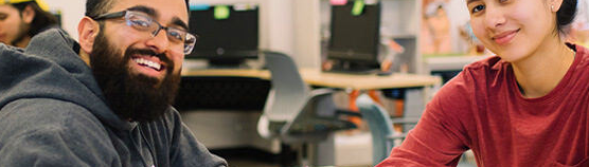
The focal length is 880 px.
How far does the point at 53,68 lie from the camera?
1.28 meters

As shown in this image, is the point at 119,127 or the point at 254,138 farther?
the point at 254,138

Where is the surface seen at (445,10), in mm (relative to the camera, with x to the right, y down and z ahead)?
(1211, -591, 7037)

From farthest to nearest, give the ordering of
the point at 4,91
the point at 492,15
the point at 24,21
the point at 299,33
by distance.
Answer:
the point at 299,33 → the point at 24,21 → the point at 492,15 → the point at 4,91

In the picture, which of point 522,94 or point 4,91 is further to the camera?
point 522,94

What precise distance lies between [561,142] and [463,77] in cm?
25

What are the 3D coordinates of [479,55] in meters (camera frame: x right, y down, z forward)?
(1.40, -0.21, 6.66)

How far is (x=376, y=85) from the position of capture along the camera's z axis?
4947 millimetres

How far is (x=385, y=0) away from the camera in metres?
6.81

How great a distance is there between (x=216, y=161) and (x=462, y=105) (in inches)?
19.5

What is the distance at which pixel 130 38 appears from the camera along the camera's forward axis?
136cm

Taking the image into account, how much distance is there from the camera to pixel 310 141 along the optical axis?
4910 millimetres

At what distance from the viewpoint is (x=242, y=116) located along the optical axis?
6764mm

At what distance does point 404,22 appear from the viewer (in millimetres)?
6756

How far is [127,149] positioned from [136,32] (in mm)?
188

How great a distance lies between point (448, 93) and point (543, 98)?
0.19m

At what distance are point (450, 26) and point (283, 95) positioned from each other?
2457mm

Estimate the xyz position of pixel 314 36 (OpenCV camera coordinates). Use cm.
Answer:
(14, -34, 623)

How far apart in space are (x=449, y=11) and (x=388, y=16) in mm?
646

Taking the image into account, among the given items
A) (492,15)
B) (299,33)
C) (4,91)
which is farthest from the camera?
(299,33)

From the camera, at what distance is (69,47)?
1.37 metres

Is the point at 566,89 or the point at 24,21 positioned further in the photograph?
the point at 24,21

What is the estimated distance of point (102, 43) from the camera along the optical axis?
54.1 inches
